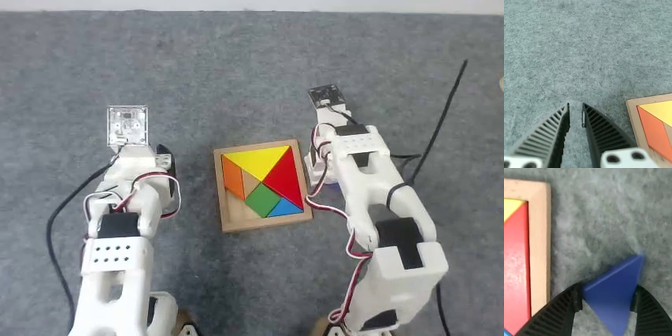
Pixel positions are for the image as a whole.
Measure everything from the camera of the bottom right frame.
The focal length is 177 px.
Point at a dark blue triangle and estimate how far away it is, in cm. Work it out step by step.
Position in the image: (613, 293)
Edges: (583, 286), (632, 299)
Size in the image = √((632 - 583)² + (299 - 286)²) = 51 px
True size ≈ 3.2 cm
Distance from the camera = focal length · true size / size in the image = 177 · 3.2 / 51 = 11.1 cm
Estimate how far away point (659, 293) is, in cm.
11.8
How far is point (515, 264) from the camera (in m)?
0.104
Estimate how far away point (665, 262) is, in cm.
11.2
